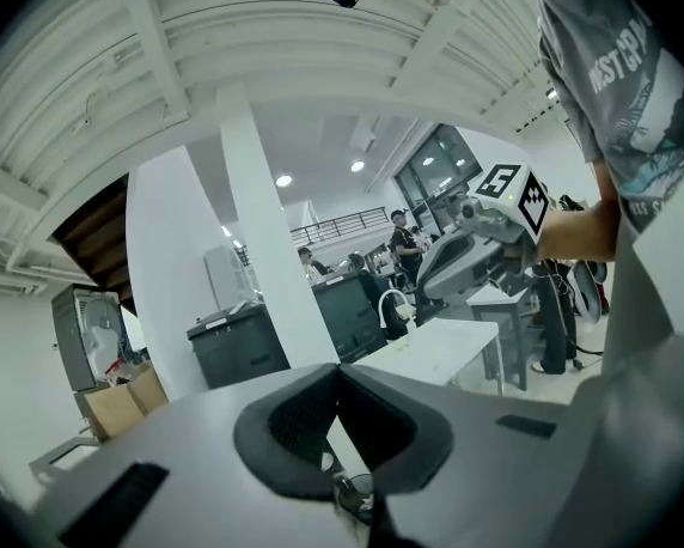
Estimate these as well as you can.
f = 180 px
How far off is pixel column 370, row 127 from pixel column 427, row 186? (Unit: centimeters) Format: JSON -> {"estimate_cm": 294.9}
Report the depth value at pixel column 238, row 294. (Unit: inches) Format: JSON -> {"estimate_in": 77.0}
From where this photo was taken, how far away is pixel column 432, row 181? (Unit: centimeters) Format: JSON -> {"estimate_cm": 560.4}
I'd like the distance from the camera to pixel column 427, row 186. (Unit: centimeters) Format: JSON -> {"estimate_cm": 587.3}
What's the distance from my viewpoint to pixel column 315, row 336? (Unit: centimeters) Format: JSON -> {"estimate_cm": 76.6}
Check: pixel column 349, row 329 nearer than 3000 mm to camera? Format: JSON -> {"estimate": true}
